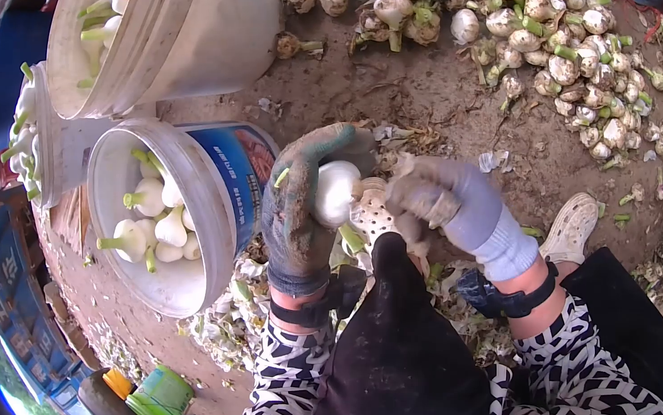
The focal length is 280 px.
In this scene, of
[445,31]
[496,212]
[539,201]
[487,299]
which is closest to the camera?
[496,212]

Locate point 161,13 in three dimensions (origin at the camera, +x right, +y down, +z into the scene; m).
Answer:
(-0.184, -0.186, 0.189)

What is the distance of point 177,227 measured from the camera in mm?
397

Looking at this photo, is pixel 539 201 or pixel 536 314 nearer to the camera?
pixel 536 314

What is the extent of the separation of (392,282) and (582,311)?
0.753 feet

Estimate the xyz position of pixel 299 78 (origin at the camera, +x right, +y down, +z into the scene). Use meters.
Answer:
(-0.068, -0.245, 0.493)

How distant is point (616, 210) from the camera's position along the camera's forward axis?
41.6cm

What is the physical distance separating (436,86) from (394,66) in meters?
0.09

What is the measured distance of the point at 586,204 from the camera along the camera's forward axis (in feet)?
1.27

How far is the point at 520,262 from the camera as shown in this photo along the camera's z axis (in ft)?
0.65

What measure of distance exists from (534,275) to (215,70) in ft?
1.60

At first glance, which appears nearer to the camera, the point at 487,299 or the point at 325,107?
the point at 487,299

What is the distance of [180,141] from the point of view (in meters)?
0.28

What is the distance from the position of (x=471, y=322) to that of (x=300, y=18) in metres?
0.74

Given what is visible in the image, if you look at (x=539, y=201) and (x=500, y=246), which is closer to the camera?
(x=500, y=246)

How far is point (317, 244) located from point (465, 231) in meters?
0.12

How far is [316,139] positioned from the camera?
0.646ft

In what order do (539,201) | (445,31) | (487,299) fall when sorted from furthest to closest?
(539,201)
(445,31)
(487,299)

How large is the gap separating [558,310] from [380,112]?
1.389 feet

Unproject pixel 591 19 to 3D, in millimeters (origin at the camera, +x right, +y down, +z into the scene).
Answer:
(460, -337, 234)

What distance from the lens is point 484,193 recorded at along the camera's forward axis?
19.3 cm

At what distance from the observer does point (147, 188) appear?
377mm

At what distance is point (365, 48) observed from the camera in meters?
0.43
